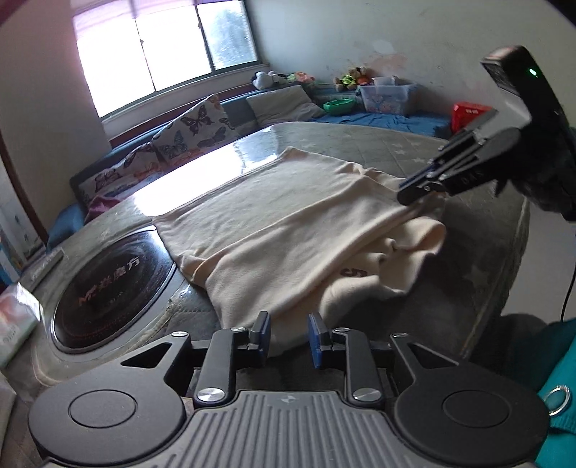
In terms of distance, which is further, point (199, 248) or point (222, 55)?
point (222, 55)

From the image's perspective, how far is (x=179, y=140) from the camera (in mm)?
1706

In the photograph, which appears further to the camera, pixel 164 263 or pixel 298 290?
pixel 164 263

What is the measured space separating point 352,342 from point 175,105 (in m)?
2.91

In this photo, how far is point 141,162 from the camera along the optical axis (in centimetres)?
157.9

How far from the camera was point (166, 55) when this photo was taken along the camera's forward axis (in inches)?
81.09

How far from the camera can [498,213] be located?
241mm

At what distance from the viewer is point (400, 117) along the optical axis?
5.547ft

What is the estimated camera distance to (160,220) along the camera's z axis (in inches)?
14.96

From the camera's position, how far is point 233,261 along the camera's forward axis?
23.3 cm

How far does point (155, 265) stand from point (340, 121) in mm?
1916

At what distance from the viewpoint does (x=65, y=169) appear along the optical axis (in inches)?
54.18

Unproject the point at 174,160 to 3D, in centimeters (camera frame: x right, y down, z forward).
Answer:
(-82.3, -66.5, 171.8)

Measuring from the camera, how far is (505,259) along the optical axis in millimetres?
194

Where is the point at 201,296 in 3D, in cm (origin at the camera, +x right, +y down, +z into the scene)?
(-8.5, 4.1, 24.7)

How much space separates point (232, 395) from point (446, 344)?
155 millimetres

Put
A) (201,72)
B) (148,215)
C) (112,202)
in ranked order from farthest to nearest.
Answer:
(201,72) > (112,202) > (148,215)

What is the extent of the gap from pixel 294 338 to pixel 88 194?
1.89m

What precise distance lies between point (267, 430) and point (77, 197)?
6.719ft

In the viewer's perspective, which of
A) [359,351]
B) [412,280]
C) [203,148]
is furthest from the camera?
[203,148]

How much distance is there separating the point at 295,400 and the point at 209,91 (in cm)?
308.6

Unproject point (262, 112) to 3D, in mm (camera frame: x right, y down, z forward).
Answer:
(-236, -1202, 2066)

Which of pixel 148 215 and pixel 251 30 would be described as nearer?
pixel 148 215
